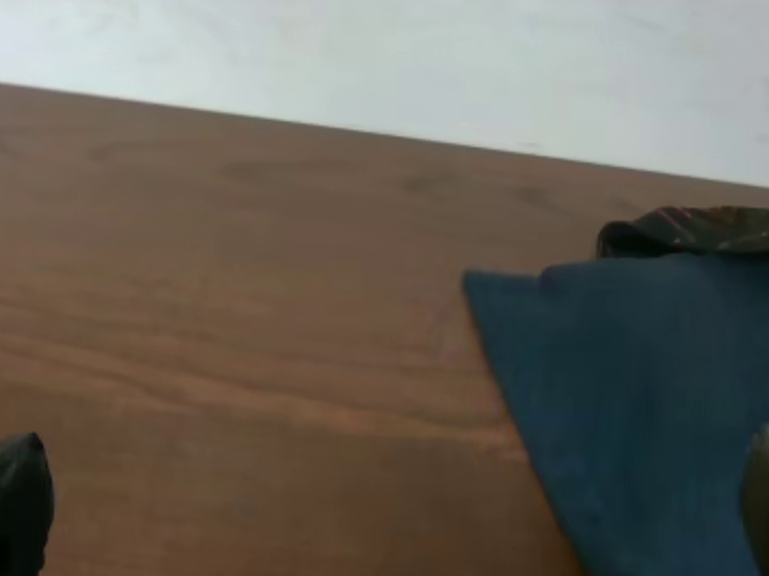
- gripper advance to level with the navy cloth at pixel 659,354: 24.5 centimeters
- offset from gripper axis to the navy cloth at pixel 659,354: 14.3 centimeters to the right and 14.5 centimeters down
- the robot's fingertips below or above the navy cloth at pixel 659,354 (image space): below
